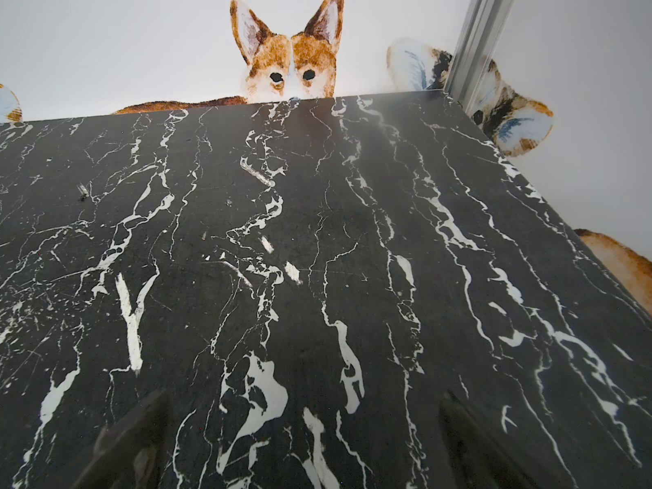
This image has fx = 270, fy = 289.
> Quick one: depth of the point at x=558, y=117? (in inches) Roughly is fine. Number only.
12
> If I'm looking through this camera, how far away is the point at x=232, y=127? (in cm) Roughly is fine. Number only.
34
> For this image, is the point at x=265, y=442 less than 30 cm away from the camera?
Yep.
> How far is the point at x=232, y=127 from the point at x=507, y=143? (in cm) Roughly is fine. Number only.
35
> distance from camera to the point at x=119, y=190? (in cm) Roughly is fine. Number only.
26
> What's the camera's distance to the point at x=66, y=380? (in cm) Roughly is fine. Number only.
15
